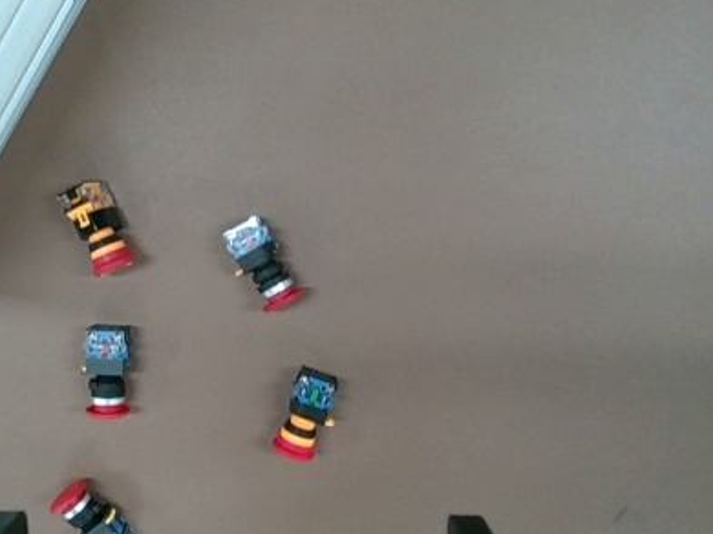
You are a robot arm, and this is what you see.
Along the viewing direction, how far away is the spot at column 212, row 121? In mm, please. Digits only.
585

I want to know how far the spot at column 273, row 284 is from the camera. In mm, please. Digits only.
578

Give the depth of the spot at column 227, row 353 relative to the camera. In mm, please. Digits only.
612

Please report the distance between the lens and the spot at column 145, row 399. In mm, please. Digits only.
612

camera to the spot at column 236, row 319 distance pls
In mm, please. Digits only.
608

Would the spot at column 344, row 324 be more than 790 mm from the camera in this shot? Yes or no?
No

